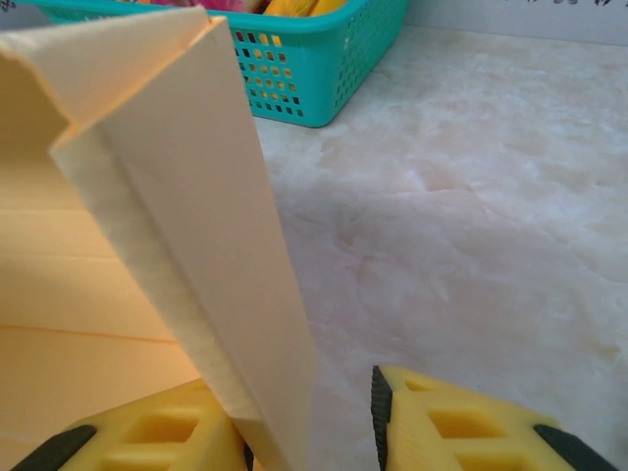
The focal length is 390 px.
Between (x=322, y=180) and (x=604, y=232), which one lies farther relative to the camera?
(x=322, y=180)

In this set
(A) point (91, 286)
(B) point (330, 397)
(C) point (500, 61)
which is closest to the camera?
(A) point (91, 286)

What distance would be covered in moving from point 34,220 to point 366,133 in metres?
0.254

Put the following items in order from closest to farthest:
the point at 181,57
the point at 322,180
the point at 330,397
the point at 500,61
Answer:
the point at 181,57
the point at 330,397
the point at 322,180
the point at 500,61

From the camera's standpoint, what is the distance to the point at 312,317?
0.740 feet

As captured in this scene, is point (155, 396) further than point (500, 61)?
No

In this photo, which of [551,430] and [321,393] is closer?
[551,430]

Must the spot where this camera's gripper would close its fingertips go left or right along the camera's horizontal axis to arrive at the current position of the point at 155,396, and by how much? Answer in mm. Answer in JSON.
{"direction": "left", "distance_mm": 31}

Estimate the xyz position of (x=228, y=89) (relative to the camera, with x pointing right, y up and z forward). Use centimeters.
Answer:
(-1.7, 2.9, 7.4)

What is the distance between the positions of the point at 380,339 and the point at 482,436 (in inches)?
5.73

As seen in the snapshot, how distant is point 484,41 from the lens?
410 mm

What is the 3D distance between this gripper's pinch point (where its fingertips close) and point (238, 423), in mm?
26

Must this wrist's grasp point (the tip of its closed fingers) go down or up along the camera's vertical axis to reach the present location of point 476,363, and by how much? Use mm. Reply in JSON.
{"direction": "down", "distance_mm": 29}

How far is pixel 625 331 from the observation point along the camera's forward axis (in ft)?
0.657

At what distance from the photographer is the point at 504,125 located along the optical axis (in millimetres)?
317

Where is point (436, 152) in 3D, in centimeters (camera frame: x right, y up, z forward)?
(9.7, 6.9, 30.6)

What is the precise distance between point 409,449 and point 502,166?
0.273 meters

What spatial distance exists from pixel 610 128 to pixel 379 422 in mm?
332

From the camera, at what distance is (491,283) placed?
22.7 centimetres

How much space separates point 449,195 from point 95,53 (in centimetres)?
26.2

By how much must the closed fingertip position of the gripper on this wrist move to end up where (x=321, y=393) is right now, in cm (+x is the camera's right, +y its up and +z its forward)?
(0.3, -4.4, 10.4)

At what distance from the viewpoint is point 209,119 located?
65mm

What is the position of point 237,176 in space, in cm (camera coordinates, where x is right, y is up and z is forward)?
(-1.5, 1.2, 7.6)

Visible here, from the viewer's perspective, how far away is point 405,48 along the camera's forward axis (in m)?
0.418

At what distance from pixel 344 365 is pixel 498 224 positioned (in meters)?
0.139

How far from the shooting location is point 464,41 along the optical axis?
415 mm

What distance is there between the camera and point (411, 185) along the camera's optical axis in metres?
0.285
